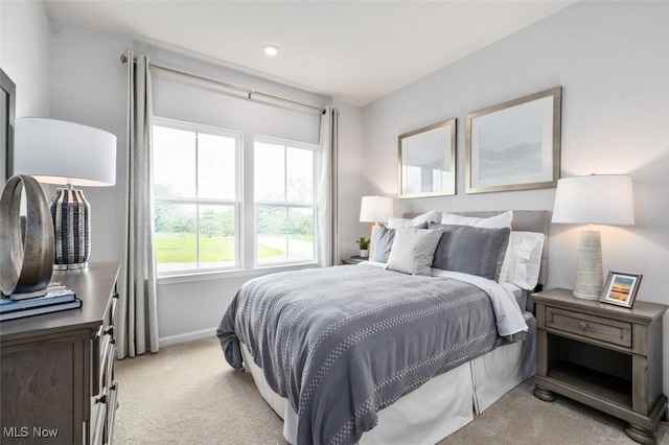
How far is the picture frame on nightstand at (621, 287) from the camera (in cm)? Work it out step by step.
Edge pixels: (626, 272), (616, 306)
Physical size ≈ 21.0 cm
Size in pixels = √((626 - 616)² + (306 - 272)²) = 35 px
Focal length ≈ 310 px
Distance = focal length · physical size / size in pixels = 310 · 21.0 / 35 = 186.0 cm
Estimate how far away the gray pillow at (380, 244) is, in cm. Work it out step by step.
Edge pixels: (384, 225), (376, 262)
Physical size ≈ 36.5 cm
Size in pixels = √((384 - 376)² + (262 - 225)²) = 38 px
Distance = focal length · physical size / size in pixels = 310 · 36.5 / 38 = 297.8 cm
